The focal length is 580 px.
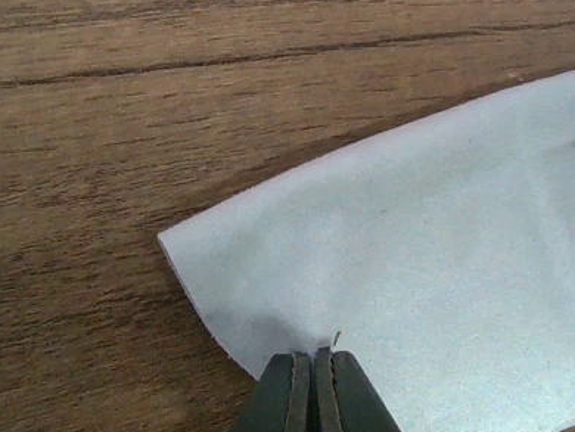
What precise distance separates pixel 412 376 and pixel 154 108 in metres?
0.067

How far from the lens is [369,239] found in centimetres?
10.6

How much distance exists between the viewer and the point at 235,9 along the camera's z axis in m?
0.107

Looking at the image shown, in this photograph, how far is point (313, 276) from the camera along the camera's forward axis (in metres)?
0.103

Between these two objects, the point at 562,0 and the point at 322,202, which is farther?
the point at 562,0

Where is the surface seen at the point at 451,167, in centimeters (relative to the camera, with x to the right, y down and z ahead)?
(3.2, -1.0, 11.2)

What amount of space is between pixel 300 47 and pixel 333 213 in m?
0.033

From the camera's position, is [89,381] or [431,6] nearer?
[89,381]

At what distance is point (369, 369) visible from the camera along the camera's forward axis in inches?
4.15

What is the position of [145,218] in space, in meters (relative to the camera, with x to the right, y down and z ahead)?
(-0.024, 0.000, 0.099)

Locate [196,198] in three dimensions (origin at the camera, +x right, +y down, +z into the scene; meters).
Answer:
(-0.016, -0.003, 0.102)

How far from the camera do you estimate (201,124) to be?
10.3 cm

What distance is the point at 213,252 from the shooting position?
98mm

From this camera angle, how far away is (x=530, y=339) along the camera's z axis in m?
0.116

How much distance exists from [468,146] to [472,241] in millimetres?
19

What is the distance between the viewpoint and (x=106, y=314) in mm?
96

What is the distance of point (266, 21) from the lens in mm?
108

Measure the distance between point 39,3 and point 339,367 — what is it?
0.255 feet

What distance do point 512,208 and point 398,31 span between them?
43 millimetres
